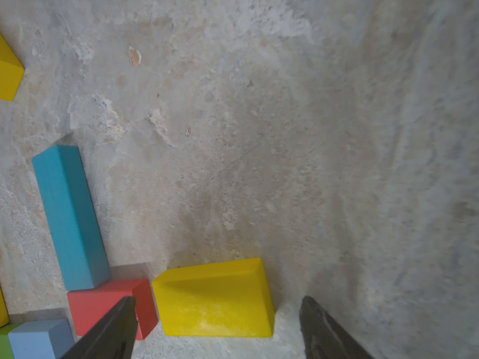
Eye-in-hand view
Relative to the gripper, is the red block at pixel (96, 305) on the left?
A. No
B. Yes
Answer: B. Yes
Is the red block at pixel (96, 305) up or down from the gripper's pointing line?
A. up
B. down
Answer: B. down
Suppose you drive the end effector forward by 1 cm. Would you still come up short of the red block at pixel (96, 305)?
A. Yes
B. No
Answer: A. Yes
